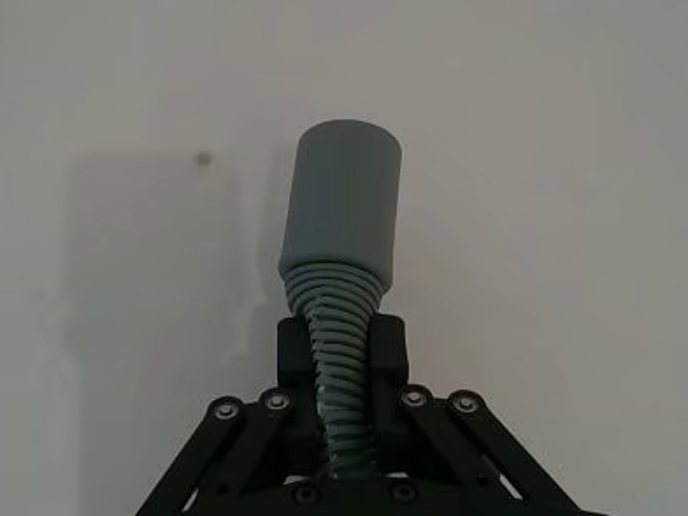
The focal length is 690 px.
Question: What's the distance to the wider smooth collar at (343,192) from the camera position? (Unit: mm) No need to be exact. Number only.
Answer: 175

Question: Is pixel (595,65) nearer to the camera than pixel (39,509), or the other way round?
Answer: pixel (39,509)

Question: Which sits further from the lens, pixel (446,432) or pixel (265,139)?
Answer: pixel (265,139)

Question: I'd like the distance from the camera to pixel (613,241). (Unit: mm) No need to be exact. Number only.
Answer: 228

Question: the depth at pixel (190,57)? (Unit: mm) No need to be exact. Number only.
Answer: 235

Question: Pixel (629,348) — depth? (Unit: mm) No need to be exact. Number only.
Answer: 211

